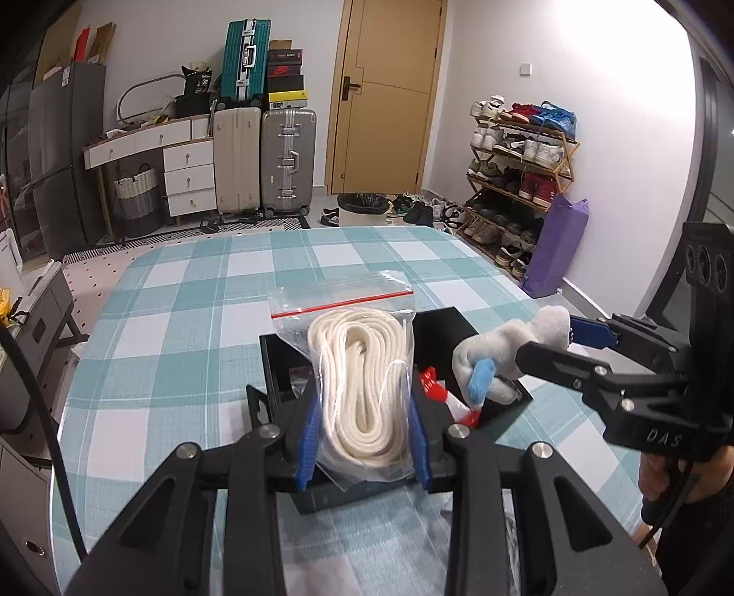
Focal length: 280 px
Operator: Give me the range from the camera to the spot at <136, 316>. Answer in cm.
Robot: About 29 cm
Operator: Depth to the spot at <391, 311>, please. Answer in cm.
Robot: About 15 cm
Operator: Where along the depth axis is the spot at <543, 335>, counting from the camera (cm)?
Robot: About 15 cm
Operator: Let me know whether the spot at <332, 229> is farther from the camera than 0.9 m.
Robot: No
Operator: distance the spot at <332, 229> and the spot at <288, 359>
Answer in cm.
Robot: About 40 cm
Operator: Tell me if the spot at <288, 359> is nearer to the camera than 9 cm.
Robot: No
